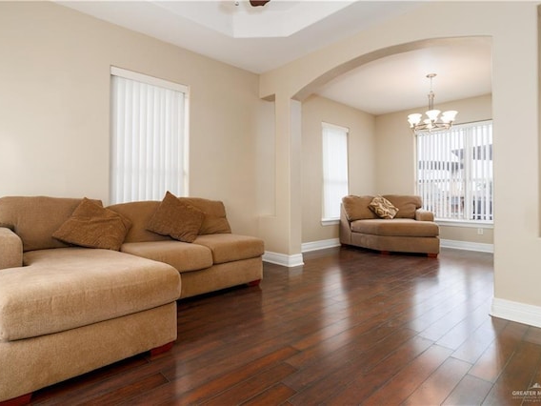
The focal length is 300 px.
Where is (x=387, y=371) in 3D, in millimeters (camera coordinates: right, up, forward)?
(638, -923, 1646)

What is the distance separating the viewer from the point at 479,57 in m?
4.16

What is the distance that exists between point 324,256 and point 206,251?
2.67 m

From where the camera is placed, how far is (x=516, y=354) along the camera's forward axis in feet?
6.10

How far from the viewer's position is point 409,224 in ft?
16.6

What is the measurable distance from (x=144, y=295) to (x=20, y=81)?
247cm

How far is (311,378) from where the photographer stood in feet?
5.14

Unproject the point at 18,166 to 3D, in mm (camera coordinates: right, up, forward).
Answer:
(-2313, 337, 2648)

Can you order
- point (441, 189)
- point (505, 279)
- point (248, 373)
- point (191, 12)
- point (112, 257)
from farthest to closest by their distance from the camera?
point (441, 189) → point (191, 12) → point (505, 279) → point (112, 257) → point (248, 373)

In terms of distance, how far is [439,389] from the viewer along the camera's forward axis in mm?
1497

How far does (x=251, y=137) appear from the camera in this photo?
4665 millimetres

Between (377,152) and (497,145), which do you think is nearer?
(497,145)

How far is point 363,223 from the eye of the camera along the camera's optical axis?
5.54m

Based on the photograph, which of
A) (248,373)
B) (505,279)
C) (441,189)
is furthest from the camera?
(441,189)

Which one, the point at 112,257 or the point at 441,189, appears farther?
the point at 441,189

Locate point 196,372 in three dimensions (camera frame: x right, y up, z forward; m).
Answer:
(-0.41, -0.93, 1.62)

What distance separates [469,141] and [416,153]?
99 centimetres

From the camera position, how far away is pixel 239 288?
10.6ft

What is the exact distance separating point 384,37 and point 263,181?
8.34 feet

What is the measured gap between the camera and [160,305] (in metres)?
1.81

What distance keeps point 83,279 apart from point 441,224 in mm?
6539

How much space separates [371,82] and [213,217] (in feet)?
11.7
